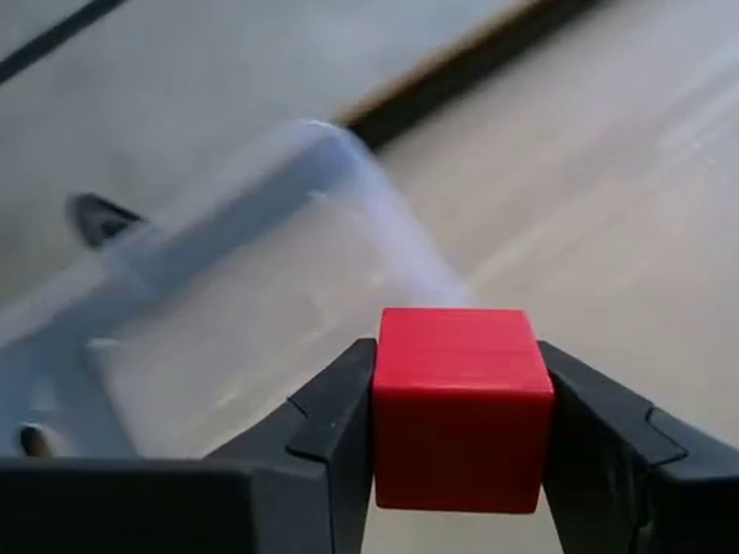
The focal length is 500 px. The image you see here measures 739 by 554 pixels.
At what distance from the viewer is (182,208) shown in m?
0.220

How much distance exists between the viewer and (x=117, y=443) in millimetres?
270

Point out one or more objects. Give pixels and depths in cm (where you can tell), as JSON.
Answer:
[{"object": "red block", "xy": [459, 407], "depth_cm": 8.1}, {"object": "clear tray", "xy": [203, 339]}]

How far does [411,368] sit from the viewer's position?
86 millimetres

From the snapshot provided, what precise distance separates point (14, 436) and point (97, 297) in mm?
67

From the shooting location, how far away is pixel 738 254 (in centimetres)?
25.1

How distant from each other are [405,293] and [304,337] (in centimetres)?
6.1

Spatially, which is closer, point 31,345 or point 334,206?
point 31,345

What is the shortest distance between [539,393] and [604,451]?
0.014 m

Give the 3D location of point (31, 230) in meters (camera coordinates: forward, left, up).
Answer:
(1.320, 0.874, 0.121)

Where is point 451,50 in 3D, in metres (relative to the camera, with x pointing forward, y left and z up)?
(0.283, -0.047, 0.130)

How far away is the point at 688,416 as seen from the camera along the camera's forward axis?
24.0 centimetres

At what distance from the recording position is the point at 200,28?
137.1 centimetres

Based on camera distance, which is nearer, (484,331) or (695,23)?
(484,331)

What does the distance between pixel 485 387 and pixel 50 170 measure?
61.66 inches

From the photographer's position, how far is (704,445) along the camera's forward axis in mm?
60

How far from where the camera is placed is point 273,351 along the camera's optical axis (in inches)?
10.98
